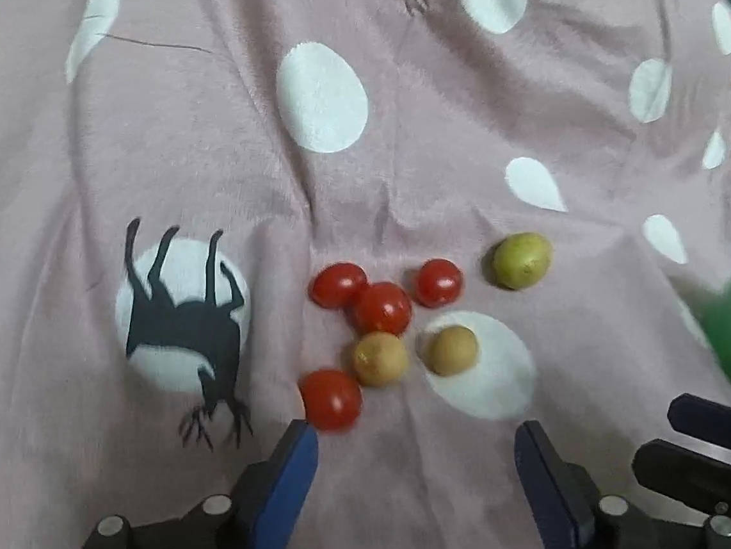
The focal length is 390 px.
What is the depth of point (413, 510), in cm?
15.7
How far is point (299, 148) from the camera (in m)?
0.20
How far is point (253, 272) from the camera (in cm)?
17.5
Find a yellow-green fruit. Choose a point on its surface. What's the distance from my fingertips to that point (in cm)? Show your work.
Where the fingertips would meet: pixel (421, 430), depth ≈ 13.1 cm
Yellow-green fruit: pixel (522, 259), depth ≈ 24.6 cm
Ahead = object depth − fingertip depth = 24.6 − 13.1 = 11.5 cm
Right of the fingertips ≈ 6.5 cm
Down from the fingertips ≈ -7.9 cm
Total distance = √(ahead² + right² + down²) = √(11.5² + 6.5² + (-7.9)²) = 15.4 cm
